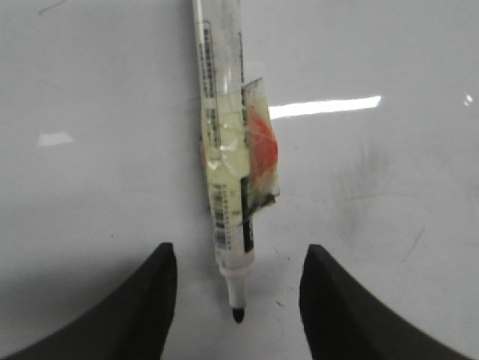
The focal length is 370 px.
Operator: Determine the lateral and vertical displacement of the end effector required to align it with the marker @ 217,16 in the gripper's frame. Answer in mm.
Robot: left by 6; up by 74
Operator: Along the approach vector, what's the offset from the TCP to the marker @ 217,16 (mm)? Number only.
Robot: 24
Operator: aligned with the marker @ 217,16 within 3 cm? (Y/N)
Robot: N
